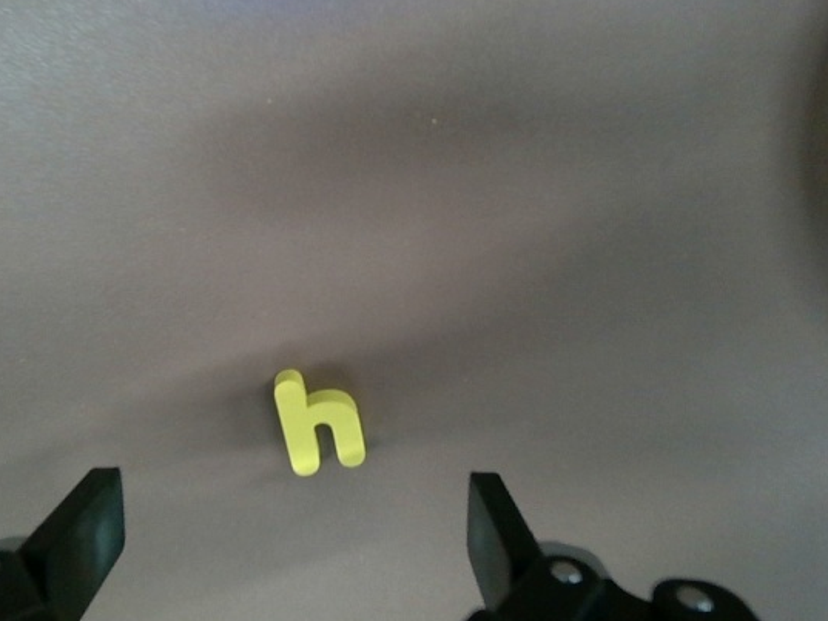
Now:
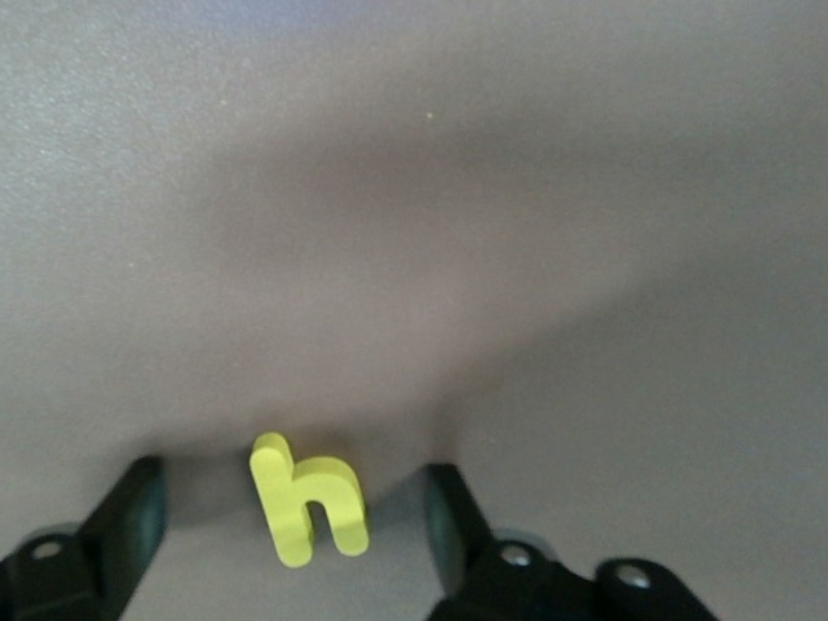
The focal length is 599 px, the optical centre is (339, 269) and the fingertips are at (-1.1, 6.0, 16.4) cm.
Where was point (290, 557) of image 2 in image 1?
[301, 467]
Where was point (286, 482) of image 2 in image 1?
[302, 408]
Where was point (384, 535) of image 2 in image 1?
[378, 450]
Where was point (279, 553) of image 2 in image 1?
[294, 463]
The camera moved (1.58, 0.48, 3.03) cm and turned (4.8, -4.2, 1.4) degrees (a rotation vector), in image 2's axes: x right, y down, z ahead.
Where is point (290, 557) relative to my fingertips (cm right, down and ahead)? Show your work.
In image 1: (301, 467)
Lens distortion: small
With the camera's turn undone = (301, 467) rotated by (-4.8, 4.2, -1.4) degrees = (350, 524)
Parallax in x = 350 - 290 = 60 px
Pixels from centre = 350 - 339 = 11 px
Depth = (focal length * move right - pixels from centre * move ahead) / parallax = (599 * 1.58 - 11 * 3.03) / 60 = (946.42 - 33.33) / 60 = 913.09 / 60 = 15.2 cm
Right of the camera = (x - centre x) * depth / focal length = (290 - 339) * 15.2 / 599 = -1.2 cm
Down from the camera = (y - centre y) * depth / focal length = (557 - 269) * 15.2 / 599 = 7.3 cm
From the fingertips = (right, down, depth) - fingertips = (-1.2, 7.3, 15.2) - (-1.1, 6.0, 16.4) = (-0.1, 1.3, -1.2) cm
If I closed now, would that point be between the fingertips? maybe
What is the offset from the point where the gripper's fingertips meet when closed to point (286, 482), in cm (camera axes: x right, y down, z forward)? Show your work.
In image 1: (302, 408)
Lens distortion: small
With the camera's turn undone = (302, 408) rotated by (-4.8, 4.2, -1.4) degrees = (350, 462)
Parallax in x = 350 - 286 = 64 px
Pixels from centre = 350 - 339 = 11 px
Depth = (focal length * move right - pixels from centre * move ahead) / parallax = (599 * 1.58 - 11 * 3.03) / 64 = (946.42 - 33.33) / 64 = 913.09 / 64 = 14.3 cm
Right of the camera = (x - centre x) * depth / focal length = (286 - 339) * 14.3 / 599 = -1.3 cm
Down from the camera = (y - centre y) * depth / focal length = (482 - 269) * 14.3 / 599 = 5.1 cm
From the fingertips = (right, down, depth) - fingertips = (-1.3, 5.1, 14.3) - (-1.1, 6.0, 16.4) = (-0.2, -0.9, -2.1) cm
If I closed now, would that point be between the fingertips? maybe
